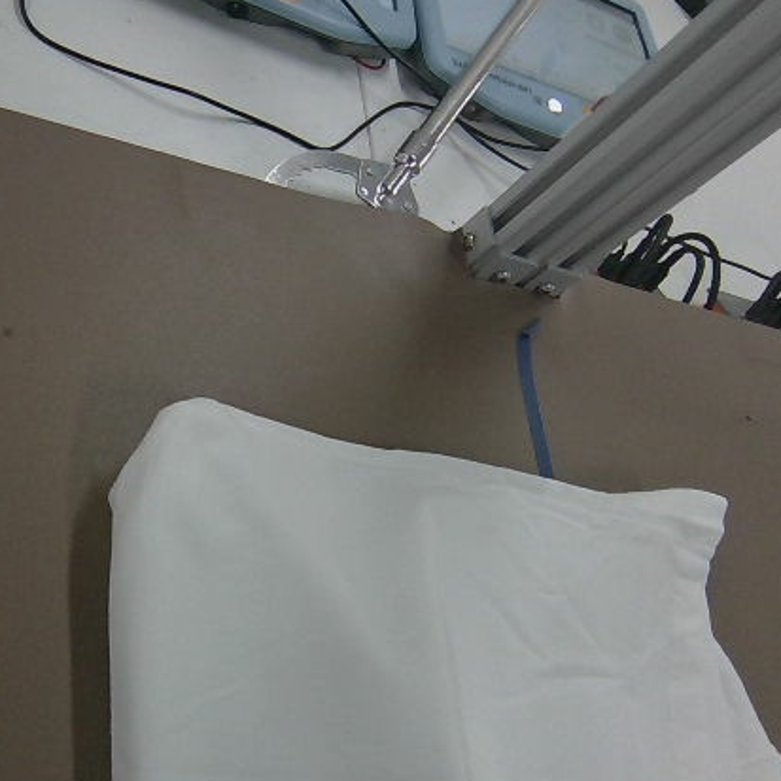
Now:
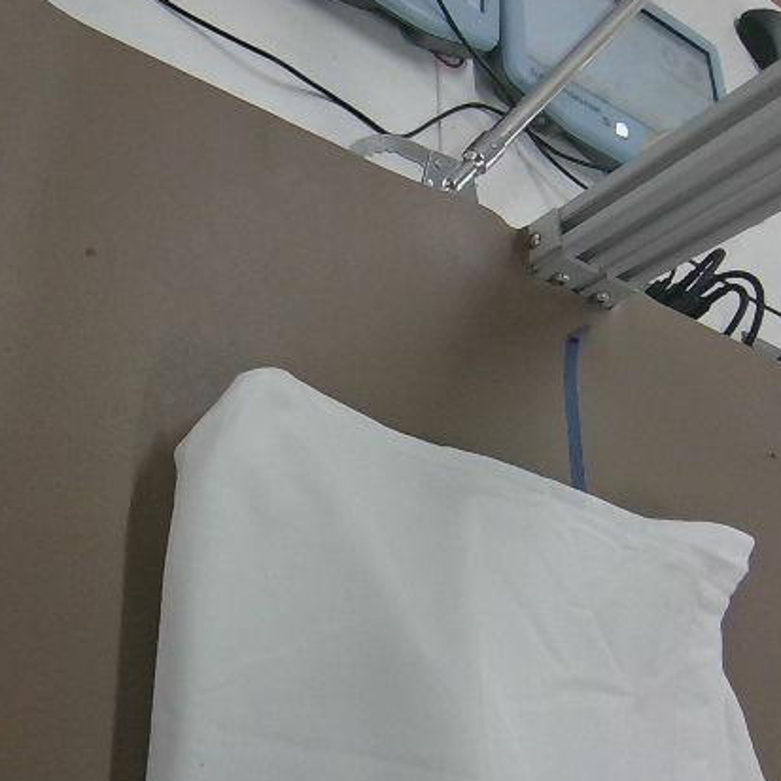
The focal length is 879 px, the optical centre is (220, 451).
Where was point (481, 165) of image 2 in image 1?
[414, 166]
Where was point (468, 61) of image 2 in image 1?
[389, 61]
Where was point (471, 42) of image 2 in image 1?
[388, 43]
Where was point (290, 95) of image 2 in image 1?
[210, 125]
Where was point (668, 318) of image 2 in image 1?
[619, 296]
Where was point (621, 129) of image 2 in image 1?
[553, 105]
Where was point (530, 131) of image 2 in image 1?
[462, 121]
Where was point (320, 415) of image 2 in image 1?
[256, 442]
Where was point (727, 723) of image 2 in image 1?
[723, 690]
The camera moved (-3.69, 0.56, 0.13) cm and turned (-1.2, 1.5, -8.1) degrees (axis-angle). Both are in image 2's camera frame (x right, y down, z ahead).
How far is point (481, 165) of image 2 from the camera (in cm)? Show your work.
Same point in image 1: (414, 166)
Lens distortion: small
With the camera's turn undone = (414, 166) rotated by (1.2, -1.5, 8.1) degrees = (431, 176)
Disparity in x = 431 - 481 = -50 px
Pixels from centre = 431 - 220 = 211 px
Depth = (focal length * move right - pixels from centre * move ahead) / disparity = (879 * (-3.69) - 211 * 0.13) / (-50) = (-3243.51 - 27.43) / (-50) = -3270.94 / (-50) = 65.4 cm
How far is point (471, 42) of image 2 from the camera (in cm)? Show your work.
Same point in image 1: (388, 43)
Lens distortion: small
With the camera's turn undone = (388, 43) rotated by (1.2, -1.5, 8.1) degrees = (423, 49)
Disparity in x = 423 - 471 = -48 px
Pixels from centre = 423 - 220 = 203 px
Depth = (focal length * move right - pixels from centre * move ahead) / disparity = (879 * (-3.69) - 203 * 0.13) / (-48) = (-3243.51 - 26.39) / (-48) = -3269.9 / (-48) = 68.1 cm
